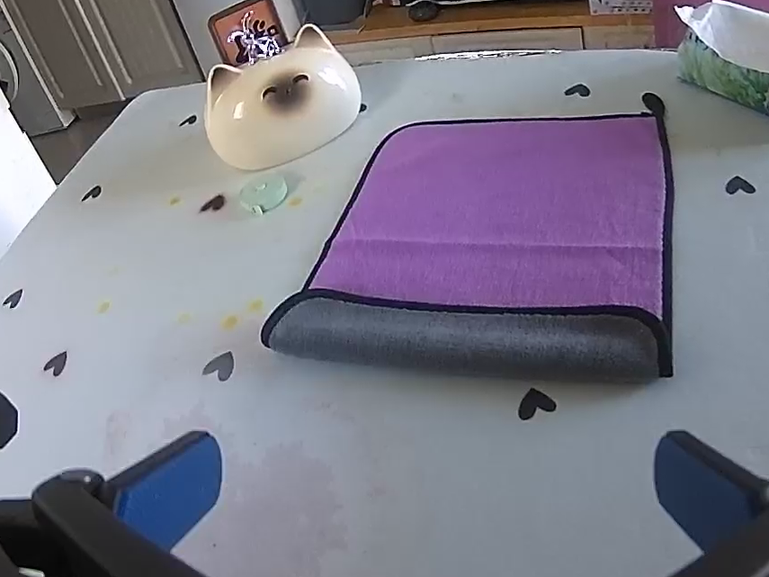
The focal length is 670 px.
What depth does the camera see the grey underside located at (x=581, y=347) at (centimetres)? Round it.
44 cm from the camera.
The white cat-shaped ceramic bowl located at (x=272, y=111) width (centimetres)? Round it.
About 11 cm, judging by the image.
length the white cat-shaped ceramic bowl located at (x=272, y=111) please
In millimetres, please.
175 mm end to end.
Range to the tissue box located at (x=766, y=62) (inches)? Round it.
Approximately 22 in.
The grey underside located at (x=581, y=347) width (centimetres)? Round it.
The grey underside located at (x=581, y=347): about 5 cm.
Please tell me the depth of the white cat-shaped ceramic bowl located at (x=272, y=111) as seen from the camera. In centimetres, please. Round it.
67 cm.
